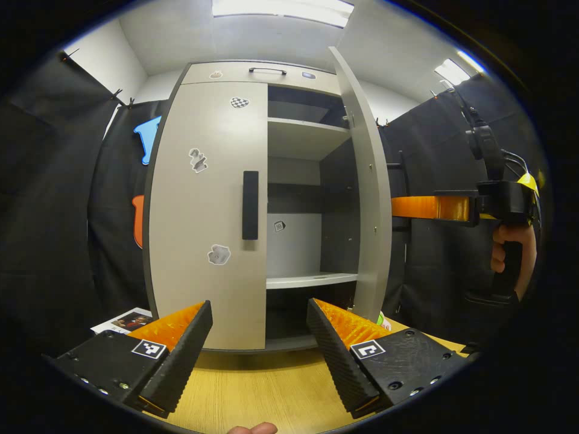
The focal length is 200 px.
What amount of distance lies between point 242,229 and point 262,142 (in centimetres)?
21.4

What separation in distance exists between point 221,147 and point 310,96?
34.9 centimetres

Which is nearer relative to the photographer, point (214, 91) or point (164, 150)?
point (164, 150)

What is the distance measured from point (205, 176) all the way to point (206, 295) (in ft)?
0.892

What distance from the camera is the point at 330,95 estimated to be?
0.467 meters

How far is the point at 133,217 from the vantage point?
25.52 inches

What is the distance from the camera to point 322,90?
0.451 metres

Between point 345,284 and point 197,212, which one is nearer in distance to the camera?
point 197,212

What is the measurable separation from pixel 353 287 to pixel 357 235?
0.156 metres

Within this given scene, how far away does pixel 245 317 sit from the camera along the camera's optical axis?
0.348 meters

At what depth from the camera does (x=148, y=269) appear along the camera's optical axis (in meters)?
0.299

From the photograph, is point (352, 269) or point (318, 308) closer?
point (318, 308)

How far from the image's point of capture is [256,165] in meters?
0.375

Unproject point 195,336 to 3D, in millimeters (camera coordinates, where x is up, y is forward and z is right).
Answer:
(-87, 89, -56)

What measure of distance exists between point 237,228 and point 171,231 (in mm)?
132

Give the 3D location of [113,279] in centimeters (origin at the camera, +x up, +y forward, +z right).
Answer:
(-33.2, 56.0, -79.2)

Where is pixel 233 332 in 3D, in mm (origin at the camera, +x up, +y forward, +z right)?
(-288, 338, -115)

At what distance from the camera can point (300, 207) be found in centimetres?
70.3

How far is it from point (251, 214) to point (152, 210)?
204 mm

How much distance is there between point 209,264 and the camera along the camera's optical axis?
338 millimetres

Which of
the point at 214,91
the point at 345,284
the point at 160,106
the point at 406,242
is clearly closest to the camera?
the point at 214,91

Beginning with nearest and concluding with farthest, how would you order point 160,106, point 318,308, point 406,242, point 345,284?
point 318,308 < point 345,284 < point 160,106 < point 406,242

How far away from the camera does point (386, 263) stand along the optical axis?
37.4 centimetres
